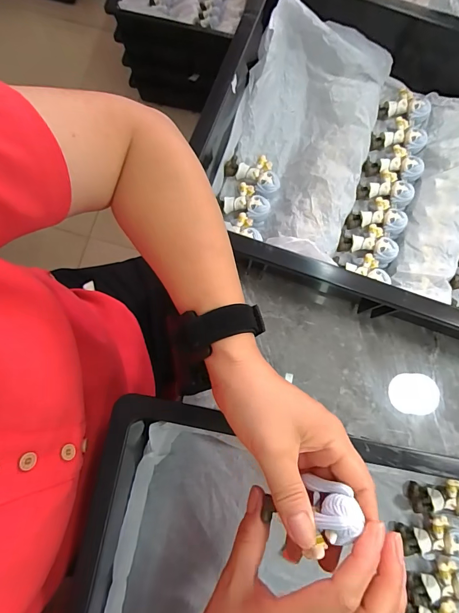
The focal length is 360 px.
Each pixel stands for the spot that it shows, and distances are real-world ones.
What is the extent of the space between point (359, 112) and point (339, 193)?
9.0cm

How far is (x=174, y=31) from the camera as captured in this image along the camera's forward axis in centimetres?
121.0

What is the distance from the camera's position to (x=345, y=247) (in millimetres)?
386

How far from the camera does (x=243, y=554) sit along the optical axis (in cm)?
23.2

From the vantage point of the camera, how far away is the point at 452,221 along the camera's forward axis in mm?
378

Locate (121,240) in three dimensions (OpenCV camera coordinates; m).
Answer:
(-0.375, -0.228, 1.253)

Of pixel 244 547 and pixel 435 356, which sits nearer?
pixel 244 547

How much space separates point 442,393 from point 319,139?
30.5 cm

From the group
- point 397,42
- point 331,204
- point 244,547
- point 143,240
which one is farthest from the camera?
point 397,42

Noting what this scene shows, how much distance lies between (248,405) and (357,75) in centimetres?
38.1

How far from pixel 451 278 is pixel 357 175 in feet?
0.471

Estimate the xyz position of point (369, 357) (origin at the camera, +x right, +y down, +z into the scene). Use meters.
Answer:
(0.150, 0.054, 0.387)

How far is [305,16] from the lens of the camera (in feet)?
1.265

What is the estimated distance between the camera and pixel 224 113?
40.4cm

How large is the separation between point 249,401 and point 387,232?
26.7 cm

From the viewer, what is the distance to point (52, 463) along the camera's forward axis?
25.4 cm

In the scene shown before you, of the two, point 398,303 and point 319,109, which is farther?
point 319,109

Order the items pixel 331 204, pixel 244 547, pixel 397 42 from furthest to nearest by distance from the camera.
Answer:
pixel 397 42 → pixel 331 204 → pixel 244 547

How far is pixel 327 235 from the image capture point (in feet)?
1.223

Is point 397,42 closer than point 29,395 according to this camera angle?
No

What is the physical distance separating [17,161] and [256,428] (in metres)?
0.212

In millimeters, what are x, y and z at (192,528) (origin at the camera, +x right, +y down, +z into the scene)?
(-35, 214, 348)

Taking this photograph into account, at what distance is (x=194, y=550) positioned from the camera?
0.344m
